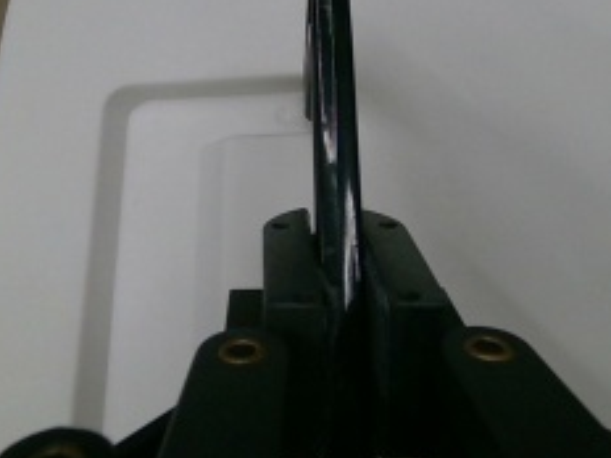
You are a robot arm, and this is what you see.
Along the camera's viewing axis, the surface at (72, 130) is 17.3 centimeters out.
In this photo, of the surface at (464, 335) and the surface at (506, 138), the one closer to the camera is the surface at (464, 335).
Along the camera's viewing axis, the surface at (546, 227) is 15.3 centimeters out.
For the surface at (93, 59) versus the surface at (77, 398), closer to the camera is the surface at (77, 398).
The distance from the camera to the surface at (222, 46) is 17.8 centimeters.
